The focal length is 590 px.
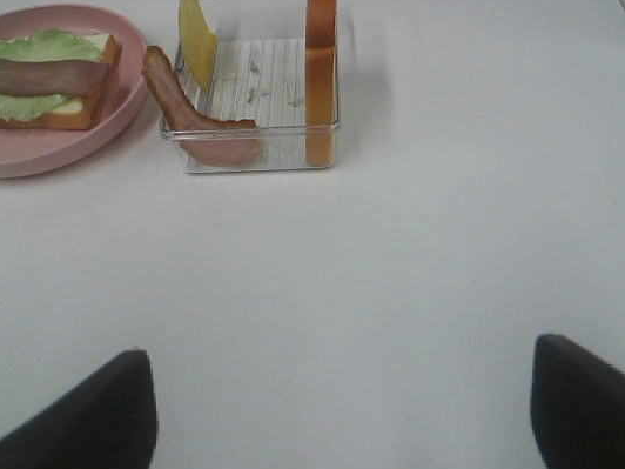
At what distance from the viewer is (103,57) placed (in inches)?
20.87

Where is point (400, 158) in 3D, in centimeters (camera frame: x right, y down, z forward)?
(7.1, -6.2, 47.1)

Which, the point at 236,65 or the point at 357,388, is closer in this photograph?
the point at 357,388

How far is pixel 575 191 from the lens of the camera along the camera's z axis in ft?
1.45

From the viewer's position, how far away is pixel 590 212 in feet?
1.41

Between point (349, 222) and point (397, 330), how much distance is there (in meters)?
0.09

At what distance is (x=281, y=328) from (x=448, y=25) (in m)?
0.35

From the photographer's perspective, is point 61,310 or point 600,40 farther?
point 600,40

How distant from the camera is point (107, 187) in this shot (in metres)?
0.47

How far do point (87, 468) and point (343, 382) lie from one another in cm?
28.5

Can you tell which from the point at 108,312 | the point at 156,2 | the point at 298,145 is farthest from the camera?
the point at 156,2

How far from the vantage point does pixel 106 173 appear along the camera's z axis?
0.48 m

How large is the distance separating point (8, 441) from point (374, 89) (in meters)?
0.47

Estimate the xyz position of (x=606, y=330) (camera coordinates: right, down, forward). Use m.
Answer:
(0.190, 0.062, 0.375)

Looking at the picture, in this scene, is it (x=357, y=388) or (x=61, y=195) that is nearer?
(x=357, y=388)

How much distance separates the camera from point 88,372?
382 millimetres

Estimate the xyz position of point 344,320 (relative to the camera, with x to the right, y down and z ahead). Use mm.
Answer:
(22, 57, 391)

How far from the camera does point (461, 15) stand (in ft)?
1.89

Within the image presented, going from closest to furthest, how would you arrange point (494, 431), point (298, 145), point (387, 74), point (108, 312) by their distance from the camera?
point (494, 431), point (108, 312), point (298, 145), point (387, 74)

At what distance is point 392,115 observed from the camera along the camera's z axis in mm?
500

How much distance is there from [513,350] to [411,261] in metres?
0.09

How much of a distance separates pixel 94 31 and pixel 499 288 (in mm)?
441

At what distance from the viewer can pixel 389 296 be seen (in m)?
0.40
